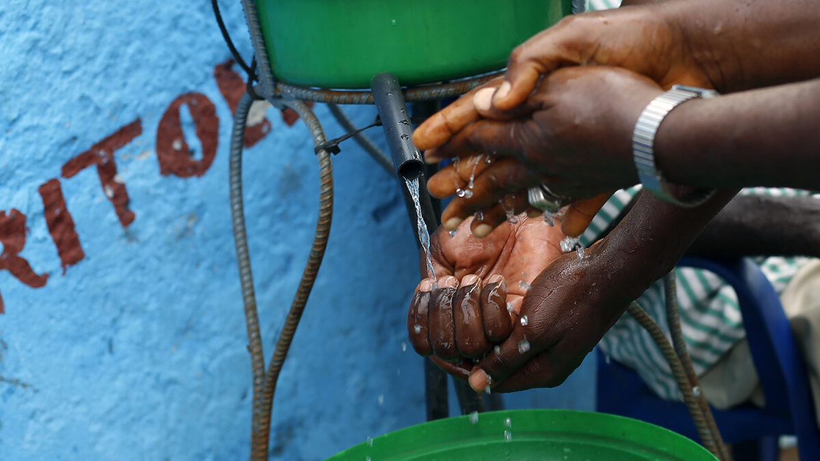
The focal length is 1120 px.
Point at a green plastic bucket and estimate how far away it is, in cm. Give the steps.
Position in the image: (529, 439)
Edges: (329, 458), (704, 449)
Span in the image = √((704 − 329)² + (458 − 449)²) = 375 px
True span ≈ 32.2 cm
Depth = focal length × true span / span in the image = 1120 × 32.2 / 375 = 96.2 cm
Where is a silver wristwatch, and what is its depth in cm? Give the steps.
Position in the image: (648, 142)
Edges: (661, 199), (664, 93)
Span in the image = √((664 − 661)² + (199 − 93)²) = 106 px
True span ≈ 6.7 cm
Depth = focal length × true span / span in the image = 1120 × 6.7 / 106 = 70.8 cm
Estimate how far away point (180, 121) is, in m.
1.152
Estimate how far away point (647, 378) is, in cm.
127.8
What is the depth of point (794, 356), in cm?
115.2
